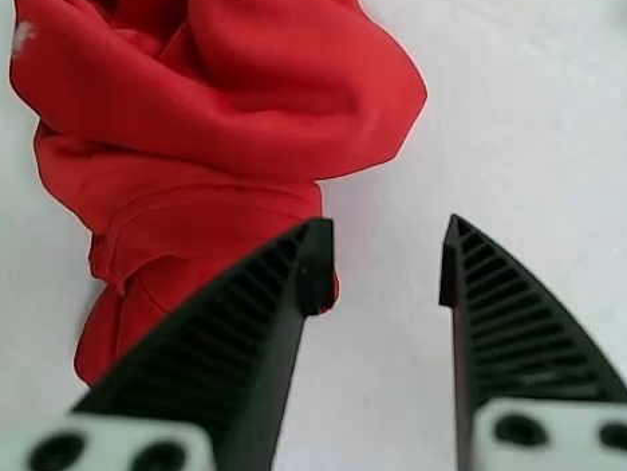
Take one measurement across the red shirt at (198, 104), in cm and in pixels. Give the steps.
Real span ≈ 14.4 cm
Edge pixels: (41, 179), (372, 23)
Apparent span = √((372 - 41)² + (179 - 23)²) = 366 px
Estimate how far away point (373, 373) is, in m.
0.259
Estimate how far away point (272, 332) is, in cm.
9.9
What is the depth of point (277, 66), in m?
0.200
